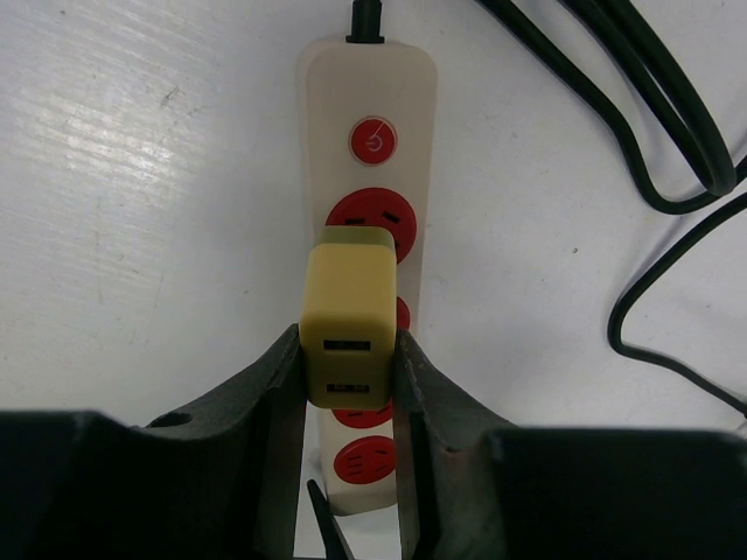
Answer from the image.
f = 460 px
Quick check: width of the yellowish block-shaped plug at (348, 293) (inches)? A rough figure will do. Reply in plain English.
The yellowish block-shaped plug at (348, 293) is approximately 1 in in width.
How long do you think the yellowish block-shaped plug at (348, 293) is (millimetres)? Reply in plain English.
The longest measurement of the yellowish block-shaped plug at (348, 293) is around 61 mm.
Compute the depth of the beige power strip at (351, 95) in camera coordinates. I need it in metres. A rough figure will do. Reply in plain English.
The beige power strip at (351, 95) appears at a camera distance of 0.15 m.
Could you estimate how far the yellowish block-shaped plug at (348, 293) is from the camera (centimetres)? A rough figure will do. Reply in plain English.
Measured from the camera, the yellowish block-shaped plug at (348, 293) is 14 cm away.
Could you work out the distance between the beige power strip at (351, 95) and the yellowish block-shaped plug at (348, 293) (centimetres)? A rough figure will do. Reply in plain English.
The beige power strip at (351, 95) and the yellowish block-shaped plug at (348, 293) sit about 7 cm from each other.
